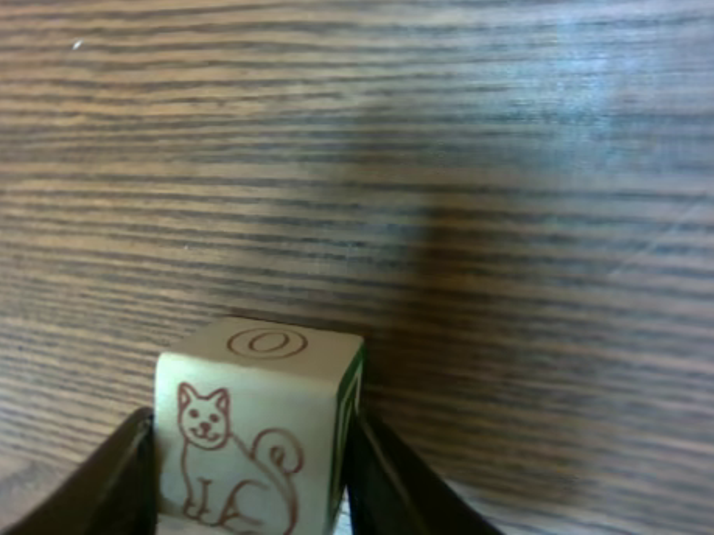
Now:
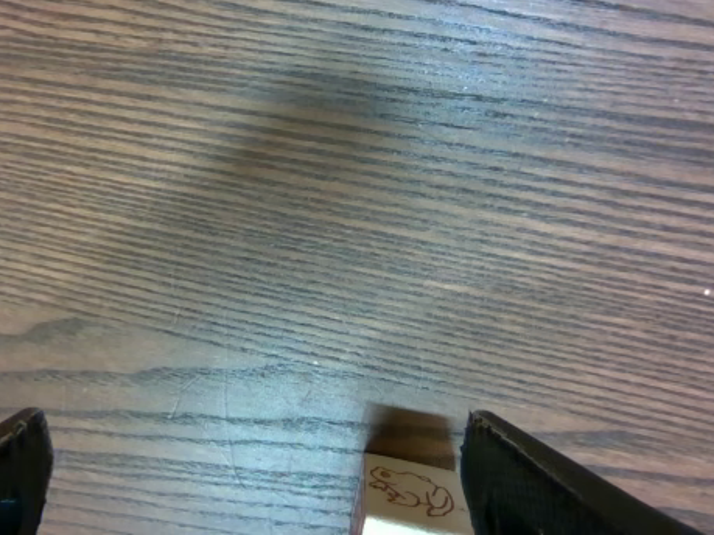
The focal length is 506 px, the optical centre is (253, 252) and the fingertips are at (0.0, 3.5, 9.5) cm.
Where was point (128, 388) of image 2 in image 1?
out of view
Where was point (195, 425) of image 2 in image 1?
out of view
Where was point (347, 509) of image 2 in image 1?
out of view
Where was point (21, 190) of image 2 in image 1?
[102, 326]
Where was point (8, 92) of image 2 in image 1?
[83, 196]
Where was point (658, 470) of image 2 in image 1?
out of view
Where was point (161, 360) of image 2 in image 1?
out of view
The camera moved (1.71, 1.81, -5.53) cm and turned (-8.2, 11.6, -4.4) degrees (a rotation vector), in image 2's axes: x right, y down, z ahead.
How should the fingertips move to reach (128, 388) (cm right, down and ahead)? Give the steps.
In image 1: out of view, so can't triangulate
Depth by eye ≈ 18.0 cm
Right of the camera = (x - centre x) × depth / focal length = (128 - 253) × 18.0 / 506 = -4.4 cm
Down from the camera = (y - centre y) × depth / focal length = (388 - 252) × 18.0 / 506 = 4.8 cm
Offset = (right, down, depth) - fingertips = (-4.4, 4.8, 18.0) - (0.0, 3.5, 9.5) = (-4.4, 1.3, 8.5) cm
Between the fingers? no
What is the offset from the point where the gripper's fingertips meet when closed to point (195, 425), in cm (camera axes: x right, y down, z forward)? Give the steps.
In image 1: out of view, so can't triangulate
Depth by eye ≈ 17.8 cm
Right of the camera = (x - centre x) × depth / focal length = (195 - 253) × 17.8 / 506 = -2.0 cm
Down from the camera = (y - centre y) × depth / focal length = (425 - 252) × 17.8 / 506 = 6.1 cm
Offset = (right, down, depth) - fingertips = (-2.0, 6.1, 17.8) - (0.0, 3.5, 9.5) = (-2.0, 2.6, 8.3) cm
Between the fingers? no
